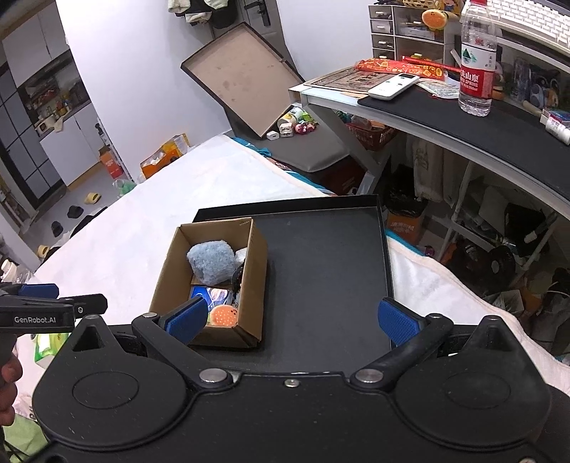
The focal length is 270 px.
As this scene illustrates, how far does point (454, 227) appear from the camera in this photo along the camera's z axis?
68.6 centimetres

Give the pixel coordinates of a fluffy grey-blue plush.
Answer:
[212, 262]

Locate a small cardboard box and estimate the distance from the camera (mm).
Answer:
(255,271), 400 mm

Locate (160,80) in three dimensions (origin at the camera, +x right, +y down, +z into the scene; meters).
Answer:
(-0.838, -0.994, 1.316)

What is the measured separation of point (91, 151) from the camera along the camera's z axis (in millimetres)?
2050

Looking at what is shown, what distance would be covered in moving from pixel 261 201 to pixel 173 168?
42.9 centimetres

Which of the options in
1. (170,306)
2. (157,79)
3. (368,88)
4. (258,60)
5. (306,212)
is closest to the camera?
(170,306)

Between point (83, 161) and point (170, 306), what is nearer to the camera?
point (170, 306)

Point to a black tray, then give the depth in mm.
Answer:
[321,278], 446 mm

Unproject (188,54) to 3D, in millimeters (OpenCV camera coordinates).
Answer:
(-671, -1184, 1327)

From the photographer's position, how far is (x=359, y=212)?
20.58 inches

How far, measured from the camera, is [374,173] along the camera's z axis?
2.714 feet

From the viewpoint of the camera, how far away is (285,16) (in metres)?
0.861

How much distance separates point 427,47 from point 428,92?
20.1 cm

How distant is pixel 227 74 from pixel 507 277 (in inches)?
42.85

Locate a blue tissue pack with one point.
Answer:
[210,295]

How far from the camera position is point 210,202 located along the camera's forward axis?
653mm

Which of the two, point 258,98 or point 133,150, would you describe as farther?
point 133,150

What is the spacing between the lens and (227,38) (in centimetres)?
77.6

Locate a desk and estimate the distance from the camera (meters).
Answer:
(463, 121), 0.314 meters

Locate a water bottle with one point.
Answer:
(477,61)

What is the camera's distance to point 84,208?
1.705m

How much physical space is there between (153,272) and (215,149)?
491 millimetres
